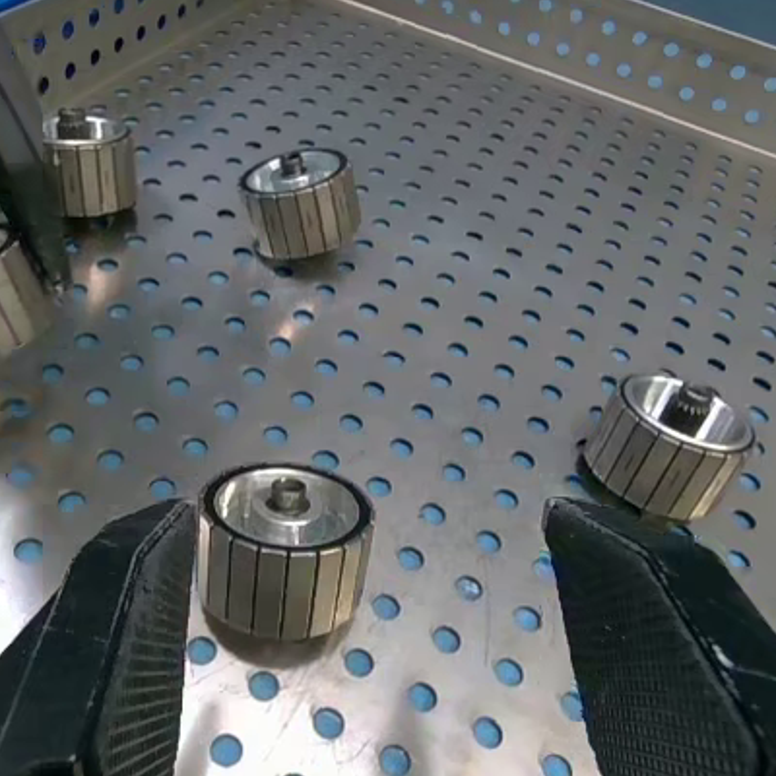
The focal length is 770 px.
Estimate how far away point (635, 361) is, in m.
0.238
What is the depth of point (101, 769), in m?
0.061
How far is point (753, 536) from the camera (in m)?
0.201
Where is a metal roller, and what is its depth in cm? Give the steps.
Position in the image: (668, 447)
Endpoints: (608, 407), (728, 482)
Size in the image = sqrt((728 - 608)**2 + (482 - 407)**2) = 142 px
Actual size ~ 3.3 cm
Distance from the camera = focal length * actual size / size in the image = 770 * 3.3 / 142 = 17.9 cm
